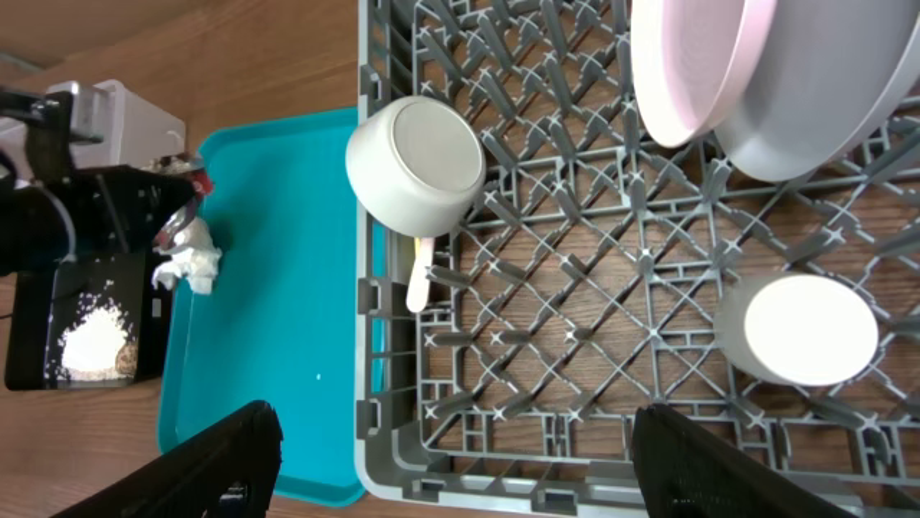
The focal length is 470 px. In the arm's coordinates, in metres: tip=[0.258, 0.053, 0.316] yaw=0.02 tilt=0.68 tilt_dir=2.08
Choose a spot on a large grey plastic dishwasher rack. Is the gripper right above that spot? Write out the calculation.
Large grey plastic dishwasher rack: pixel (608, 236)
Going straight down, the gripper lands at: (592, 356)
Gap right in the picture: about 0.018 m
Gap up in the picture: about 0.098 m
Picture right, in the arm's axes = (cos(yaw), sin(yaw)) = (cos(0.02), sin(0.02)) = (1.000, 0.020)
Picture up, in the arm's axes = (-sin(yaw), cos(yaw)) = (-0.020, 1.000)
Move = gap right * picture right + gap up * picture up = 0.018 * (1.000, 0.020) + 0.098 * (-0.020, 1.000) = (0.016, 0.098) m
Target = tip + move = (0.258, 0.053) + (0.016, 0.098) = (0.274, 0.151) m
Distance to move = sqrt(0.016^2 + 0.098^2) = 0.099 m
Lined up (within 0.02 m)? 0.099 >= 0.02, so no
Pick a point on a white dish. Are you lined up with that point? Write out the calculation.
White dish: pixel (838, 69)
Going straight down, the gripper lands at: (592, 356)
Gap right in the picture: about 0.150 m
Gap up in the picture: about 0.166 m
Picture right, in the arm's axes = (cos(yaw), sin(yaw)) = (cos(0.02), sin(0.02)) = (1.000, 0.020)
Picture up, in the arm's axes = (-sin(yaw), cos(yaw)) = (-0.020, 1.000)
Move = gap right * picture right + gap up * picture up = 0.150 * (1.000, 0.020) + 0.166 * (-0.020, 1.000) = (0.147, 0.169) m
Target = tip + move = (0.258, 0.053) + (0.147, 0.169) = (0.405, 0.222) m
Distance to move = sqrt(0.147^2 + 0.169^2) = 0.224 m
Lined up (within 0.02 m)? 0.224 >= 0.02, so no
